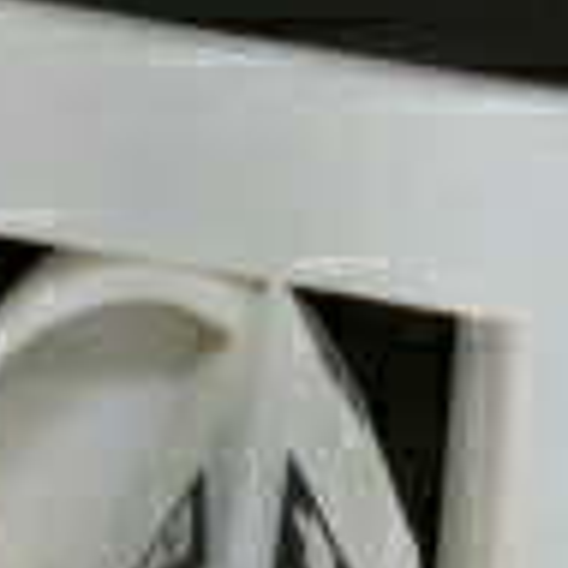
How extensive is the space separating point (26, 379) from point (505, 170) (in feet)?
0.278

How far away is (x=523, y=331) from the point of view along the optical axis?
0.155 metres

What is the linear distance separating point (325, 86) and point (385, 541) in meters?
0.041

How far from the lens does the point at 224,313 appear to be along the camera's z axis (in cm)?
15.1

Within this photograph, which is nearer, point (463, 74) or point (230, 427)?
point (230, 427)

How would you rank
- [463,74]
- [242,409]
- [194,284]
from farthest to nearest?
[463,74] → [194,284] → [242,409]

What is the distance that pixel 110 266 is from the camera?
0.491 ft

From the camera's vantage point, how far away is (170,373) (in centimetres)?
17.0

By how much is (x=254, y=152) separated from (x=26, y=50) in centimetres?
3.6

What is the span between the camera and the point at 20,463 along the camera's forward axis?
0.557 feet

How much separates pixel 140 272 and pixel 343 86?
36mm

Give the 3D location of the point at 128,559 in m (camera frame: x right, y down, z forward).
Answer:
(-0.022, 0.022, 0.134)

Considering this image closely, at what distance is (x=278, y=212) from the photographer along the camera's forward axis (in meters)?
0.149

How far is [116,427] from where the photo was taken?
171 millimetres

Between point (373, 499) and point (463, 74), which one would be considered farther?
point (463, 74)

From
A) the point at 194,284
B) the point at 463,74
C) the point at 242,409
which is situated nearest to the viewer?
the point at 242,409

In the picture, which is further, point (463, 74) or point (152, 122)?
point (463, 74)

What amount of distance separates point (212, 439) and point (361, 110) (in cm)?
3.9

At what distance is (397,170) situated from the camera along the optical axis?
0.494ft

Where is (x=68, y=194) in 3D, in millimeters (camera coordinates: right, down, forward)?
(-34, -8, 146)

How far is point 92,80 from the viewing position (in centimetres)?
14.4

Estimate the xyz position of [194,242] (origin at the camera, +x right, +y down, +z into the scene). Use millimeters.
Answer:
(-14, -4, 148)
